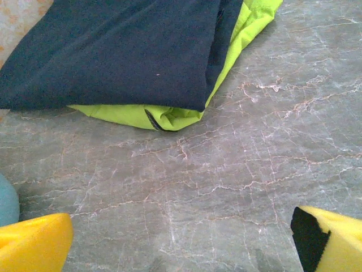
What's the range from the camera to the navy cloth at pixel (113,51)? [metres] approx. 0.203 metres
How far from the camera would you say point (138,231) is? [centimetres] approx. 16.2 centimetres
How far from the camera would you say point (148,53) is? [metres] approx. 0.192 metres
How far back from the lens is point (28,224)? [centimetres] approx. 8.0 centimetres
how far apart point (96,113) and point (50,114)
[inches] approx. 2.7 inches
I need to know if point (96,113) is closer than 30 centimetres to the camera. yes
